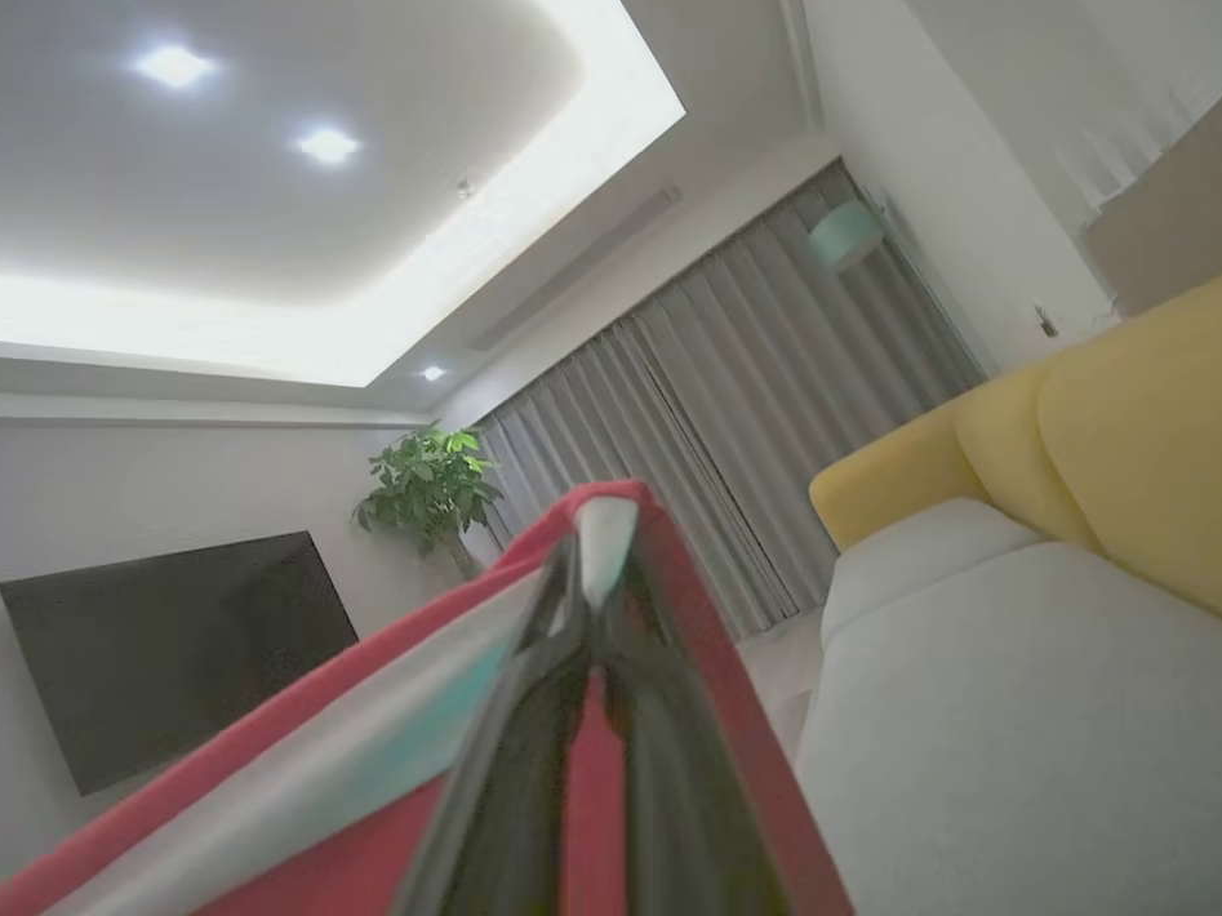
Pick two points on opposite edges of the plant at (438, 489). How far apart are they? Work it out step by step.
Physical size ≈ 75.2 cm
Edge pixels: (369, 458), (486, 512)
Size in pixels = √((486 − 369)² + (512 − 458)²) = 129 px
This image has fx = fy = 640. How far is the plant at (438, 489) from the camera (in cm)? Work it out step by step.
Distance from the camera = focal length × physical size / size in pixels = 640 × 75.2 / 129 = 373.1 cm
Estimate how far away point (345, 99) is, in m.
2.22
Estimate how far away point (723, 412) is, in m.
3.73
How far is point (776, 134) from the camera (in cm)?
348.4
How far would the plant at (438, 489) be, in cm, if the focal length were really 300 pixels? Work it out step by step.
Distance from the camera = focal length × physical size / size in pixels = 300 × 75.2 / 129 = 174.9 cm
